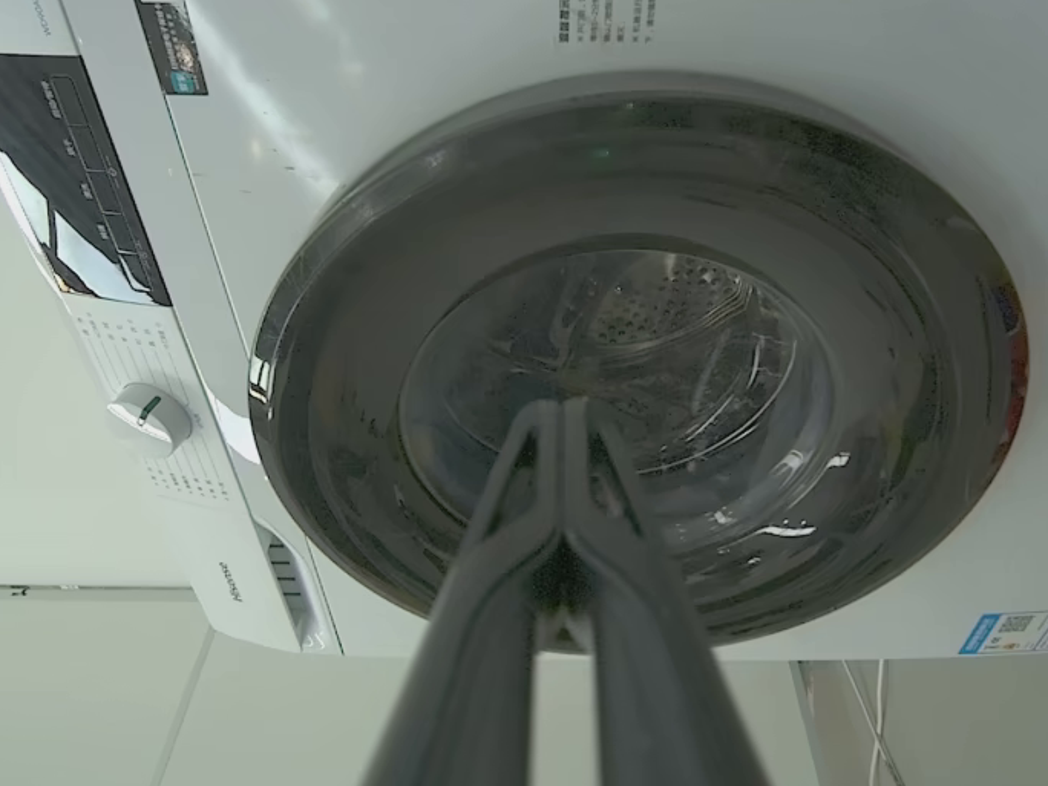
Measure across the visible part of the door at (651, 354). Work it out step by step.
Physical size ≈ 44.0 cm
Opposite edges: (263, 318), (1026, 389)
Size in pixels = √((1026 - 263)² + (389 - 318)²) = 766 px
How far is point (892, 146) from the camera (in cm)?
36.5
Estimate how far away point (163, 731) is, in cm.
140.7
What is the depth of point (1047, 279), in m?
0.45
